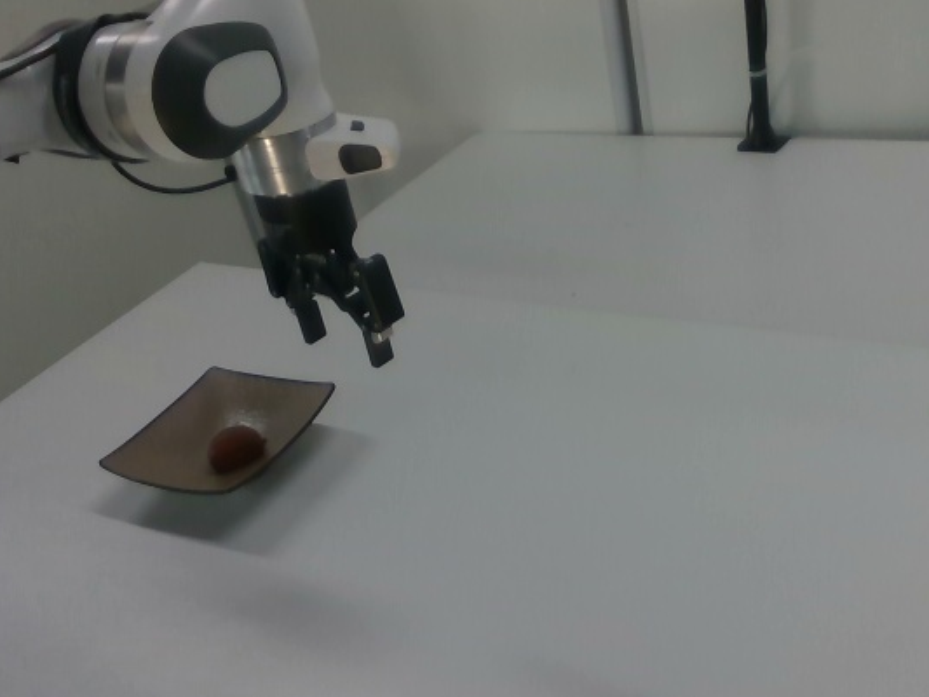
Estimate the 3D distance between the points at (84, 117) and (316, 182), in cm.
17.2
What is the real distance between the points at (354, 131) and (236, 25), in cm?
12.5
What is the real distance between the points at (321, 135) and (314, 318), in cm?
20.8
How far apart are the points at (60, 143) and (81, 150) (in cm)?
1.5
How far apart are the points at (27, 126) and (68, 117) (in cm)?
2.8
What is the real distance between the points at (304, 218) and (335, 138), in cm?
7.1
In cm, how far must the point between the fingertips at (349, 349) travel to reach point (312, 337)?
4.4
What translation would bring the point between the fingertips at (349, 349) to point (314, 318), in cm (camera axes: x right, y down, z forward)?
-3.5, -2.9, 1.7
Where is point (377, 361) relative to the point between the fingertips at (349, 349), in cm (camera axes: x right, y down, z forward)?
3.1, 1.1, -3.8
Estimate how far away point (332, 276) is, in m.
0.882
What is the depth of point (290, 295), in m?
0.943
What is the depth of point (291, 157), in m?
0.810
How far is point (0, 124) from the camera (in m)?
0.707
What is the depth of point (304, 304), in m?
0.955
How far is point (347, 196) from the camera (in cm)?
87.0
